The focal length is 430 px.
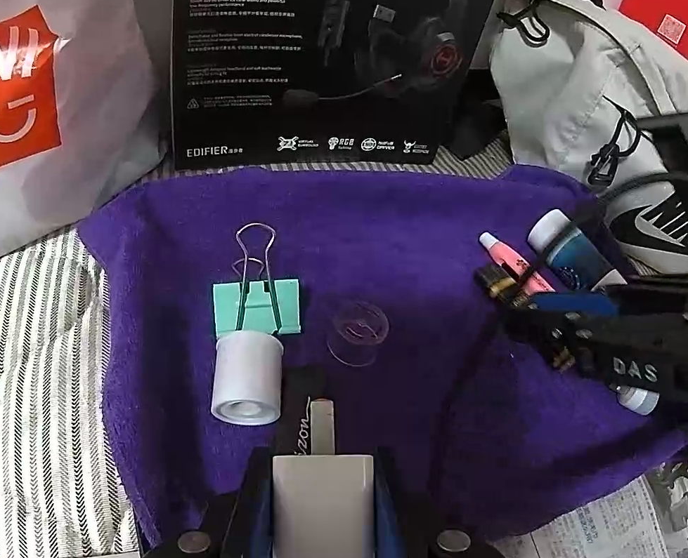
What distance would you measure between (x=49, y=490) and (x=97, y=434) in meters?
0.04

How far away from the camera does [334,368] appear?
0.667ft

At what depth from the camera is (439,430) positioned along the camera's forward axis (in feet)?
0.63

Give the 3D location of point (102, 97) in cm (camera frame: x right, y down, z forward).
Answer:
(-12.3, -10.1, 18.9)

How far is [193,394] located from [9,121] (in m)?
0.16

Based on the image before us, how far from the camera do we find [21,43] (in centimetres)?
12.0

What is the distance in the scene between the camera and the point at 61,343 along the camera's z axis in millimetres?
186

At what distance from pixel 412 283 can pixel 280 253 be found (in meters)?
0.08

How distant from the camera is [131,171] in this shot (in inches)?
10.16

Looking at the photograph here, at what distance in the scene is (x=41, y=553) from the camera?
0.12 meters

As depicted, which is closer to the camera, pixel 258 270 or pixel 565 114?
pixel 258 270

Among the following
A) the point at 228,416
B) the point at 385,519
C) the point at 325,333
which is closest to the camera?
the point at 385,519

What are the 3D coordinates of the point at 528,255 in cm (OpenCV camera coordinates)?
(13.5, -2.1, 29.6)

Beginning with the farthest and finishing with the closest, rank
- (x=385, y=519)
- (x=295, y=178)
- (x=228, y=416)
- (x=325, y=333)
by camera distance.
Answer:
(x=295, y=178) > (x=325, y=333) > (x=228, y=416) > (x=385, y=519)

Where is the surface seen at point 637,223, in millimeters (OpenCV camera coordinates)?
(254, -59, 312)

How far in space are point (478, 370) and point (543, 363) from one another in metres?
0.05

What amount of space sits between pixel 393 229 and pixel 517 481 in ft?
0.55

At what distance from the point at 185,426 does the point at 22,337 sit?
0.11 metres

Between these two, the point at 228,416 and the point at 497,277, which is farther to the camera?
the point at 497,277

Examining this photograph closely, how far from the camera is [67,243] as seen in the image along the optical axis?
22.9cm

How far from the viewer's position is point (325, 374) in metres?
0.19

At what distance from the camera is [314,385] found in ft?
0.60

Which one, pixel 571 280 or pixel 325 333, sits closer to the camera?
pixel 325 333
